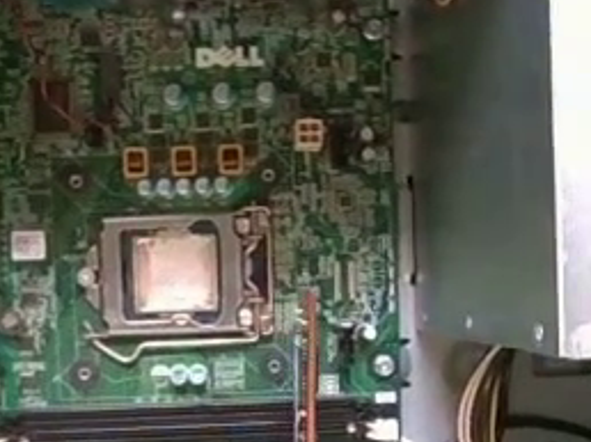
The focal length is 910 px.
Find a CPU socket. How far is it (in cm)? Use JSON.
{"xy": [175, 273], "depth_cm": 35.2}
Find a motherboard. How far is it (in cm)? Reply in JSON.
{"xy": [62, 214], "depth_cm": 35.5}
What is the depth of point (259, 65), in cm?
35.4
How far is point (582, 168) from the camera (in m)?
0.216
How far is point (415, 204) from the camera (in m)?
0.366
